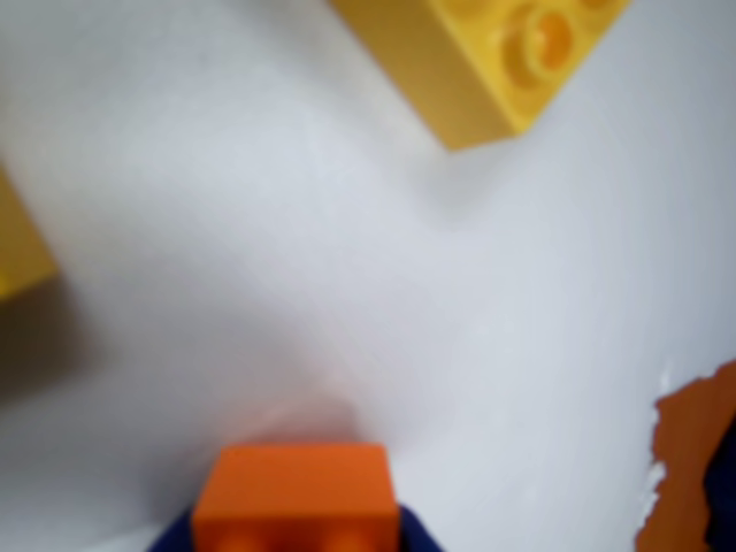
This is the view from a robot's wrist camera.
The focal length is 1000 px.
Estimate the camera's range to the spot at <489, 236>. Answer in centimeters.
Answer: 14.0 centimeters or so.
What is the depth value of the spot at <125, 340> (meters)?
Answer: About 0.114 meters.
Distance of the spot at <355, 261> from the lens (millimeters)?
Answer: The camera is 128 millimeters from the spot at <355, 261>.
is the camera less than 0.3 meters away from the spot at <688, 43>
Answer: yes
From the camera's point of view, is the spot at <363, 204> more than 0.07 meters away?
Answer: yes
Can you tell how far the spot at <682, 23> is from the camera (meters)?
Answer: The depth is 0.146 meters.
